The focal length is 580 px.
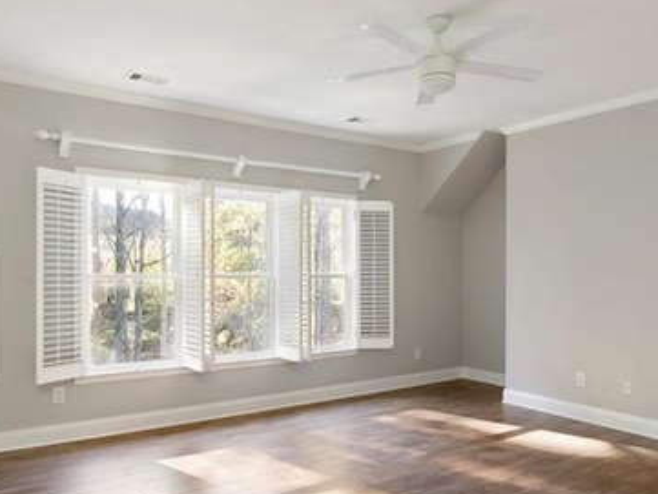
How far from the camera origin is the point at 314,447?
420cm

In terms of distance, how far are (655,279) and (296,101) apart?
3.20m

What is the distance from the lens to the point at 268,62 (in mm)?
4013

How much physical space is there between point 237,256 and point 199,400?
1.36 metres

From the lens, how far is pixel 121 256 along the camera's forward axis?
15.7 feet

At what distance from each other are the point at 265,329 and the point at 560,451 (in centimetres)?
278

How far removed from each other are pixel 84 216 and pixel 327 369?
2781 millimetres

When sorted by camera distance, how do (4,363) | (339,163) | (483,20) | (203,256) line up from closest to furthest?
(483,20), (4,363), (203,256), (339,163)

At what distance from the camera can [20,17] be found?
327 centimetres

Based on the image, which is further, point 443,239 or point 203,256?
point 443,239

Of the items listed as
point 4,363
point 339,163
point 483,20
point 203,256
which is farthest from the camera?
point 339,163

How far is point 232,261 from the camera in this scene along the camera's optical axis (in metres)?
5.38

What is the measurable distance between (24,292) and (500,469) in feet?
11.7

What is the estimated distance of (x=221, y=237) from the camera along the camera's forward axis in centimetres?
531

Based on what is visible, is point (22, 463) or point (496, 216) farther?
point (496, 216)

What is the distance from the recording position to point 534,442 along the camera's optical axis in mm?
4382

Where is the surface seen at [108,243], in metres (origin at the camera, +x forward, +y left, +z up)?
(4.73, 1.83, 0.03)

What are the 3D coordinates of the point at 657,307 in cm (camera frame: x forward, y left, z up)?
(459, -256, -48)

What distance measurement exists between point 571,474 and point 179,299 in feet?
10.9

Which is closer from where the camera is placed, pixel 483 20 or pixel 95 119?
pixel 483 20

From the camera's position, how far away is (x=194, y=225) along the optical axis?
5.00 m

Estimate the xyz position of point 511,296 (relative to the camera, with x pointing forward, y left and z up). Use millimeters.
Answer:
(5686, -1769, -489)

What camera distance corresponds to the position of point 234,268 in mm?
5391
